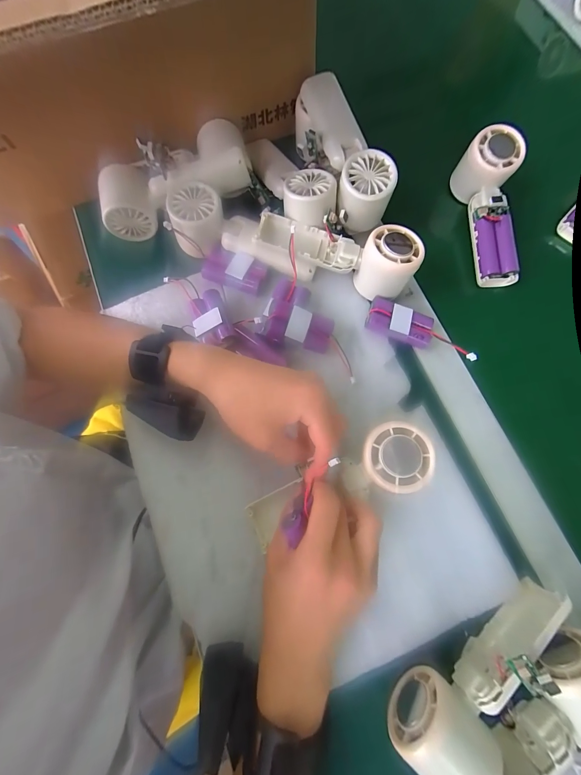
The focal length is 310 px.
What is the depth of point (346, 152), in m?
0.300
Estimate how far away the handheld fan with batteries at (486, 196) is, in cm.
34.3
